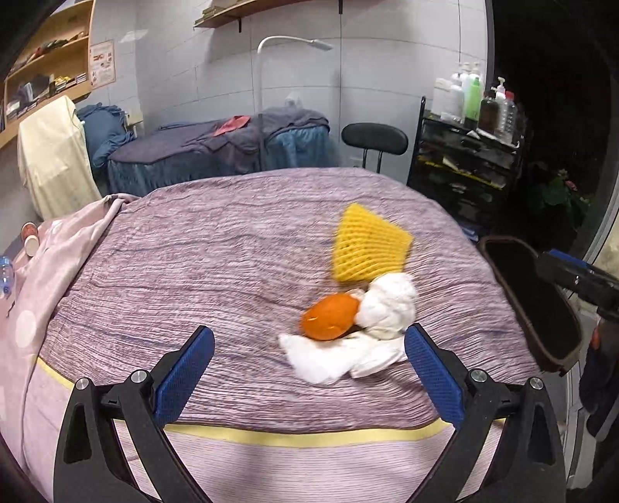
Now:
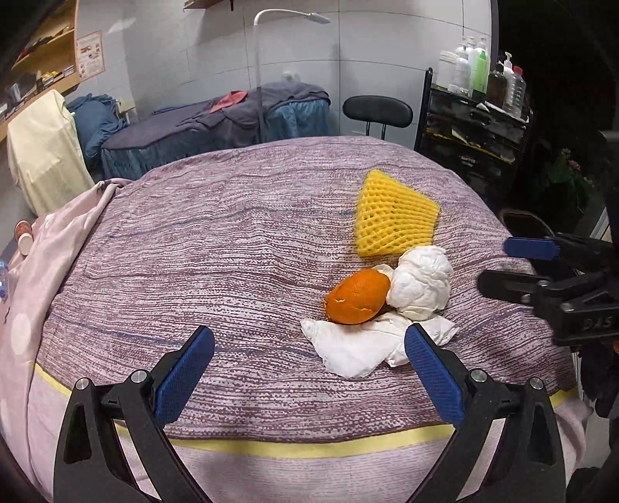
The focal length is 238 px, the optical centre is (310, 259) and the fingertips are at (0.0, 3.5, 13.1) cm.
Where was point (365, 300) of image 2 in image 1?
[335, 319]
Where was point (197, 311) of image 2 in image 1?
[191, 321]
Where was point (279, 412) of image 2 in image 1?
[252, 407]
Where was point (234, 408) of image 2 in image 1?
[216, 400]
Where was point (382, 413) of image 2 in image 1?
[338, 413]
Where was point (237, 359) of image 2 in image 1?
[222, 362]
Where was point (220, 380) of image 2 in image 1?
[206, 378]
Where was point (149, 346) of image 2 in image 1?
[149, 347]
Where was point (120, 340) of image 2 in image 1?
[123, 341]
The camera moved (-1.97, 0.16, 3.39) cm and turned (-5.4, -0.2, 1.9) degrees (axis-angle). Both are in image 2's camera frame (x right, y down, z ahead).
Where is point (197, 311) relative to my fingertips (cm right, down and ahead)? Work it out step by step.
Same point in image 1: (191, 321)
Lens distortion: too large to triangulate
Depth ≈ 17.9 cm
Right of the camera ≈ -9.5 cm
Down from the camera ≈ 4.3 cm
Offset = (right, down, depth) − fingertips = (-9.5, 4.3, 17.9) − (0.0, 3.5, 13.1) = (-9.5, 0.8, 4.8) cm
Is that point where the fingertips would close? no
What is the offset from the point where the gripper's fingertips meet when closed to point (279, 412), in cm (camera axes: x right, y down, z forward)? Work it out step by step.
Same point in image 1: (252, 407)
Lens distortion: too large to triangulate
Depth ≈ 12.1 cm
Right of the camera ≈ -1.9 cm
Down from the camera ≈ 9.2 cm
Offset = (right, down, depth) − fingertips = (-1.9, 9.2, 12.1) − (0.0, 3.5, 13.1) = (-1.9, 5.7, -1.0) cm
Is that point where the fingertips would close? no
